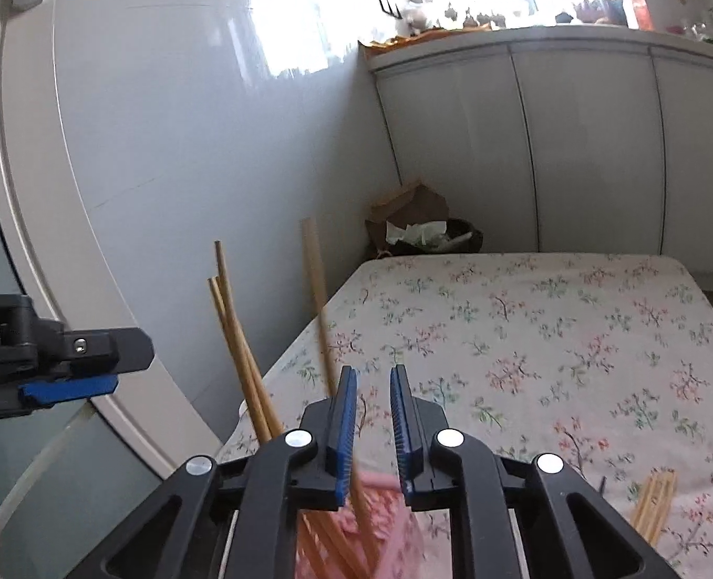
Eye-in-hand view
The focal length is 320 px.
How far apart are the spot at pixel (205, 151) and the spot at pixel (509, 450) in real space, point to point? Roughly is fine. 525mm
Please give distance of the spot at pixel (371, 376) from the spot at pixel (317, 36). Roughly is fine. 753mm
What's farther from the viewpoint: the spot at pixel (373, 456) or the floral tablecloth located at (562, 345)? The floral tablecloth located at (562, 345)
